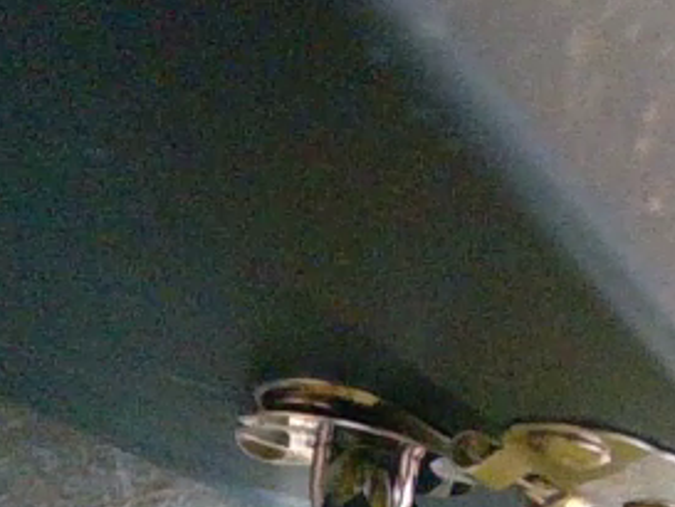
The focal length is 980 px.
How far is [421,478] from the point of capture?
0.082 meters

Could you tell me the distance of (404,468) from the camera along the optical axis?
0.252ft

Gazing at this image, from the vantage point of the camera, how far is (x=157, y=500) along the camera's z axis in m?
0.124

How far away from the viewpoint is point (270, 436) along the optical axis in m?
0.078
